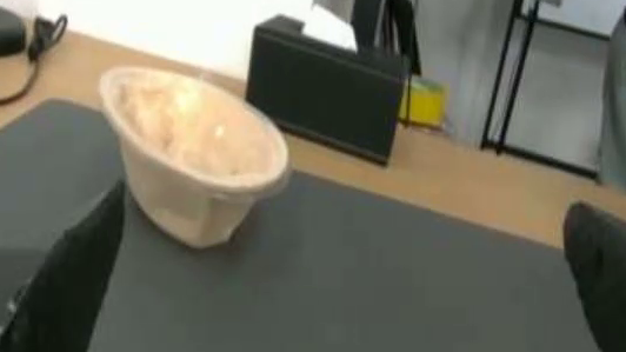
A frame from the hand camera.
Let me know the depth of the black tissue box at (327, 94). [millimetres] 727 mm
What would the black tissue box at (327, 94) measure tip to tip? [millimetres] 193 mm
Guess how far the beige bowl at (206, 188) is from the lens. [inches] 16.2 in
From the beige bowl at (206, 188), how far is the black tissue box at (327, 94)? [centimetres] 34.7 cm
